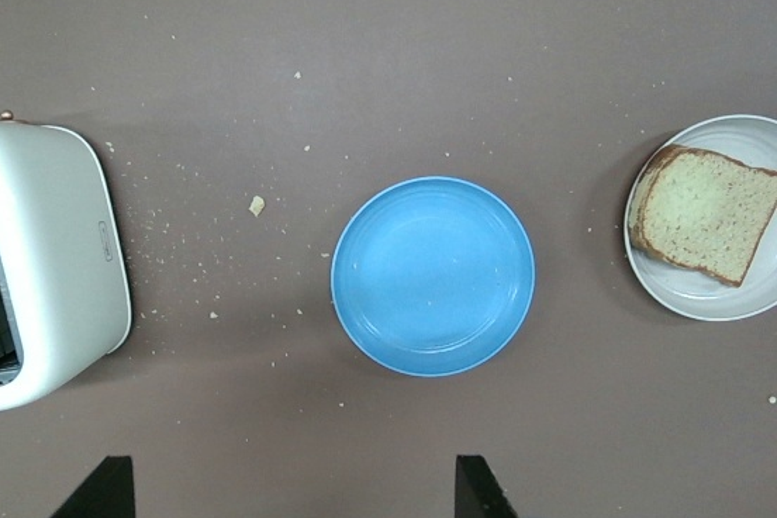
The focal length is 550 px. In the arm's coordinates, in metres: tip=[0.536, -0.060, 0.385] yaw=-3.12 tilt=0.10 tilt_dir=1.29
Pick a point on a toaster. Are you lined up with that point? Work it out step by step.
Toaster: at (9, 197)
Going straight down, the gripper lands at: (332, 249)
Offset right in the picture ≈ -0.226 m
Offset up in the picture ≈ 0.070 m
Picture right, in the arm's axes = (cos(yaw), sin(yaw)) = (cos(-3.12), sin(-3.12)) = (-1.000, -0.022)
Picture up, in the arm's axes = (-sin(yaw), cos(yaw)) = (0.022, -1.000)
Move = offset right · picture right + offset up · picture up = -0.226 · (-1.000, -0.022) + 0.070 · (0.022, -1.000) = (0.228, -0.065) m
Goal = tip + move = (0.536, -0.060) + (0.228, -0.065) = (0.764, -0.125) m
Length of the move = √(0.228² + (-0.065)²) = 0.237 m
Lined up (within 0.02 m)? 0.237 ≥ 0.02, so no
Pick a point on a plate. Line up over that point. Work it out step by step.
Plate: at (434, 269)
Going straight down, the gripper lands at: (332, 249)
Offset right in the picture ≈ 0.102 m
Offset up in the picture ≈ -0.020 m
Picture right, in the arm's axes = (cos(yaw), sin(yaw)) = (cos(-3.12), sin(-3.12)) = (-1.000, -0.022)
Picture up, in the arm's axes = (-sin(yaw), cos(yaw)) = (0.022, -1.000)
Move = offset right · picture right + offset up · picture up = 0.102 · (-1.000, -0.022) + (-0.020) · (0.022, -1.000) = (-0.102, 0.018) m
Goal = tip + move = (0.536, -0.060) + (-0.102, 0.018) = (0.434, -0.042) m
Length of the move = √((-0.102)² + 0.018²) = 0.104 m
Lined up to begin with (within 0.02 m)? 0.104 ≥ 0.02, so no
